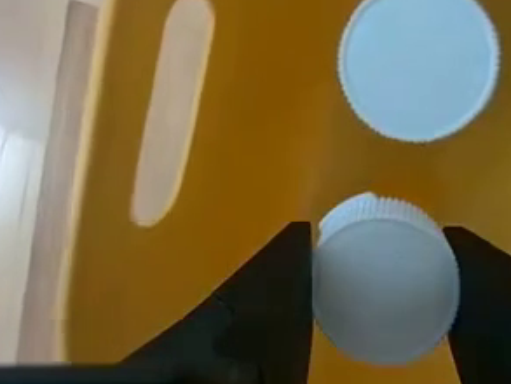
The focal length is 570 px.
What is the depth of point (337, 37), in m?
0.150
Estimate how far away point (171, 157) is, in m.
0.180
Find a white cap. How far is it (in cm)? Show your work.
Position in the image: (358, 250)
Edge pixels: (386, 198), (386, 365)
Apparent size = 365 − 198 = 167 px
Physical size ≈ 2.7 cm
Depth = focal length × physical size ÷ apparent size = 570 × 2.7 ÷ 167 = 9.2 cm
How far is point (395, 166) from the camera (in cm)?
15.6
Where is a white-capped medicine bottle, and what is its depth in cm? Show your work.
Position in the image: (384, 288)
Edge pixels: (386, 198), (386, 365)
Apparent size = 365 − 198 = 167 px
Physical size ≈ 2.7 cm
Depth = focal length × physical size ÷ apparent size = 570 × 2.7 ÷ 167 = 9.2 cm
